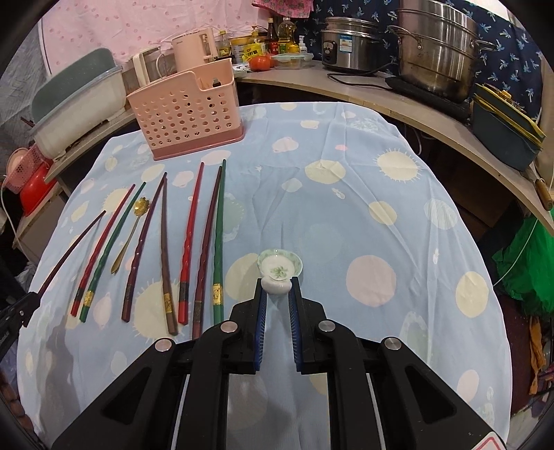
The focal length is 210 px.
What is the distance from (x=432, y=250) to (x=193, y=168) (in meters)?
0.335

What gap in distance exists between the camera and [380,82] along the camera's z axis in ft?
1.907

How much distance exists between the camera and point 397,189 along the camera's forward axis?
23.2 cm

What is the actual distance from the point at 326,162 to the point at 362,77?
0.670 metres

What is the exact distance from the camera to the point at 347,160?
0.275 meters

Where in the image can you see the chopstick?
(72, 248)

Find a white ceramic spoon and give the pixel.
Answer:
(279, 268)

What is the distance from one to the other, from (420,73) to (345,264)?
0.633 m

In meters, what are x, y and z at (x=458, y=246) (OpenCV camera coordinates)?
(0.194, 0.015, 0.172)

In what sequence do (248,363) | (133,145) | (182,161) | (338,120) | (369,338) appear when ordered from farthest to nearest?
1. (133,145)
2. (338,120)
3. (182,161)
4. (369,338)
5. (248,363)

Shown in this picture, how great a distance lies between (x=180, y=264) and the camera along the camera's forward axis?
0.652 feet

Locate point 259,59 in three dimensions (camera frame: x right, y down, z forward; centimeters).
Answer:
(-8.2, -72.4, 68.0)

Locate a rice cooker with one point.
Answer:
(350, 45)

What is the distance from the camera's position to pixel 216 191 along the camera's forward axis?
0.851ft

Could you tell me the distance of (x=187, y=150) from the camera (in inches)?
13.48

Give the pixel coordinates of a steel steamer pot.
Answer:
[436, 48]

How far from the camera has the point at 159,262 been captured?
0.202 metres

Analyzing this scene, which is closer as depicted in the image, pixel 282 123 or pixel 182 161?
pixel 182 161

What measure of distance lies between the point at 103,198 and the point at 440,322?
0.505m

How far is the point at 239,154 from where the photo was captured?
0.311 m

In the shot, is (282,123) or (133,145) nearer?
(282,123)
